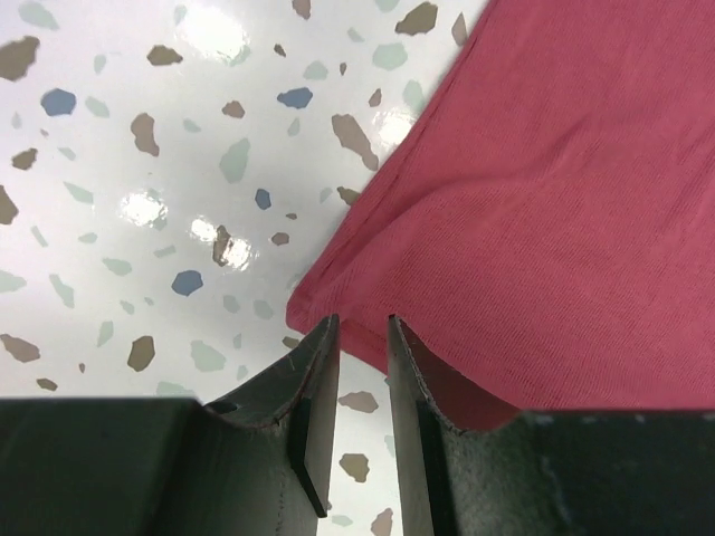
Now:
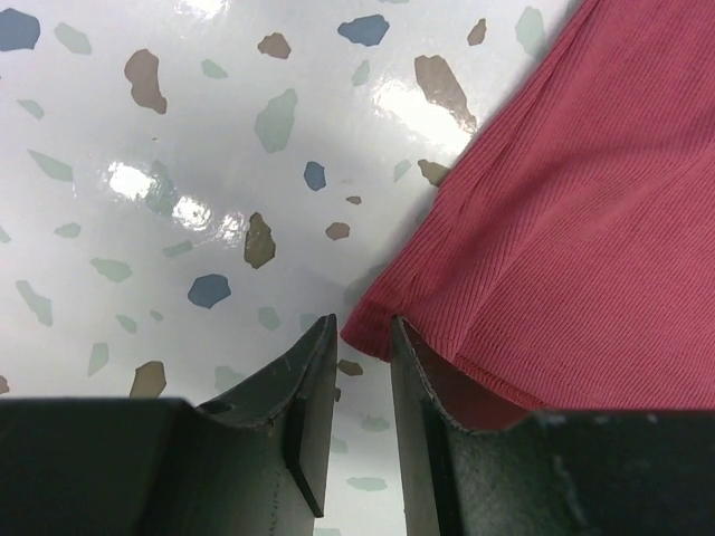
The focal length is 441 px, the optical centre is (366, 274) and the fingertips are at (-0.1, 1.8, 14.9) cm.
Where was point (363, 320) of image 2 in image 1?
[299, 304]
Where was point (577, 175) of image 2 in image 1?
[447, 197]
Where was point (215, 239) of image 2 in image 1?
[192, 244]
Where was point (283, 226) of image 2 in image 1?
[240, 235]
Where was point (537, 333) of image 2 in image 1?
[434, 316]
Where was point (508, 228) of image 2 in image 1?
[399, 235]
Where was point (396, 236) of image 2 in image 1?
[322, 242]
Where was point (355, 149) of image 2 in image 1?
[291, 179]
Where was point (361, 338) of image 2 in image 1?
[296, 319]
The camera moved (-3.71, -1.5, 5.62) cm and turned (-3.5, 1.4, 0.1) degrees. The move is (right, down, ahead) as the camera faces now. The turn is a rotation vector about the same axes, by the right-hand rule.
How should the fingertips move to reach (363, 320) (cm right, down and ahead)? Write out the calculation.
Same point in image 1: (299, 304)
Lens distortion: small
With the camera's turn undone = (299, 304) rotated by (3.5, -1.4, -0.1) degrees = (288, 277)
Shift in x = 288 − 363 = -75 px
Pixels from centre = 288 − 366 = -78 px
Depth = (focal length × move right − pixels from centre × move ahead) ÷ shift = (441 × (-3.71) − (-78) × 5.62) ÷ (-75) = (-1636.11 − (-438.36)) ÷ (-75) = -1197.75 ÷ (-75) = 16.0 cm
Right of the camera = (x − centre x) × depth ÷ focal length = (363 − 366) × 16.0 ÷ 441 = -0.1 cm
Down from the camera = (y − centre y) × depth ÷ focal length = (320 − 274) × 16.0 ÷ 441 = 1.7 cm
Offset = (right, down, depth) − fingertips = (-0.1, 1.7, 16.0) − (-0.1, 1.8, 14.9) = (0.0, -0.1, 1.1) cm
Between the fingers? maybe
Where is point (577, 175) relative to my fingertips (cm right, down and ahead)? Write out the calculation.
Same point in image 1: (447, 197)
Lens distortion: small
With the camera's turn undone = (447, 197) rotated by (3.5, -1.4, -0.1) degrees = (437, 169)
Shift in x = 437 − 577 = -140 px
Pixels from centre = 437 − 366 = 71 px
Depth = (focal length × move right − pixels from centre × move ahead) ÷ shift = (441 × (-3.71) − 71 × 5.62) ÷ (-140) = (-1636.11 − 399.02) ÷ (-140) = -2035.13 ÷ (-140) = 14.5 cm
Right of the camera = (x − centre x) × depth ÷ focal length = (577 − 366) × 14.5 ÷ 441 = 6.9 cm
Down from the camera = (y − centre y) × depth ÷ focal length = (175 − 274) × 14.5 ÷ 441 = -3.3 cm
Offset = (right, down, depth) − fingertips = (6.9, -3.3, 14.5) − (-0.1, 1.8, 14.9) = (7.0, -5.1, -0.4) cm
Between the fingers? no
